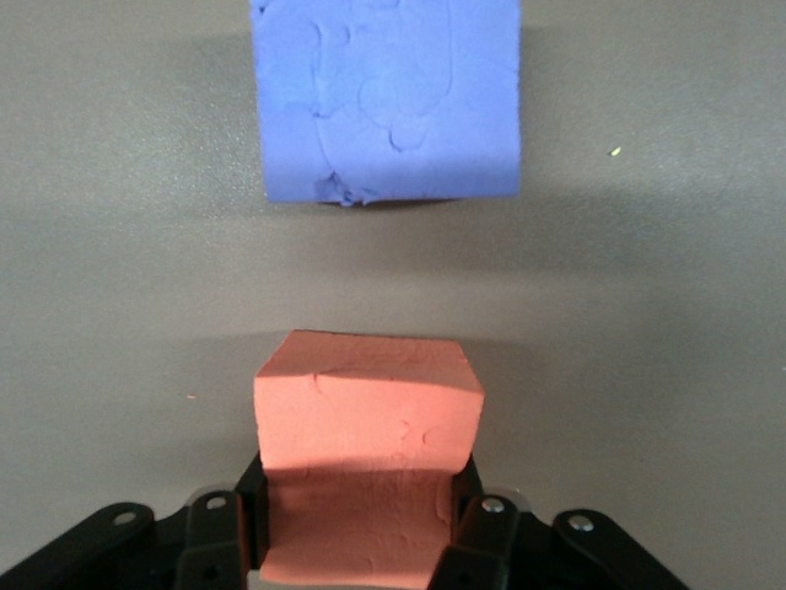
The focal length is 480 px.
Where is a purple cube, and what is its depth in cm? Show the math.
Position in the image: (387, 100)
Opposite edges: (257, 103), (520, 103)
Size in the image = 520 - 257 = 263 px
Real size ≈ 6.3 cm
Distance from the camera = focal length * real size / size in the image = 480 * 6.3 / 263 = 11.5 cm
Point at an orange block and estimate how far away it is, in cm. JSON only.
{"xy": [366, 419], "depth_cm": 12.5}
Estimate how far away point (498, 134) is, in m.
0.115
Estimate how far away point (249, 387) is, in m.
0.186
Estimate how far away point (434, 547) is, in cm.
13.4
